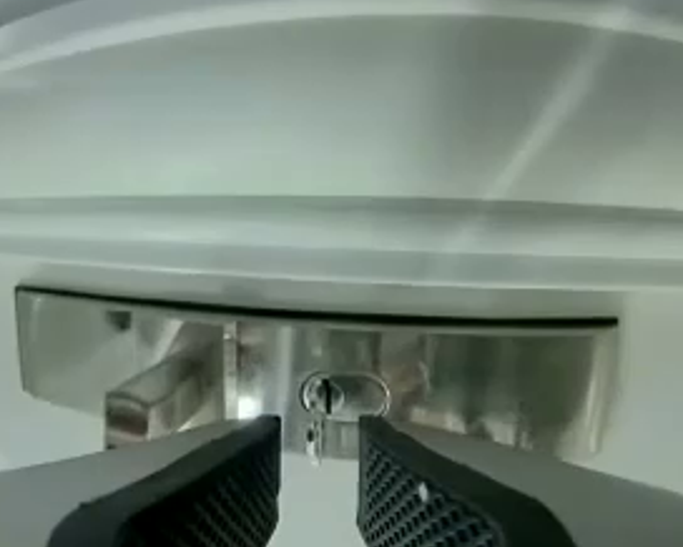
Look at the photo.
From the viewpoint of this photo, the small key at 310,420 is 17.5 centimeters away.
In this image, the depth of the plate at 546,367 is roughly 16.1 centimeters.
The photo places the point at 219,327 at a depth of 17.2 centimeters.
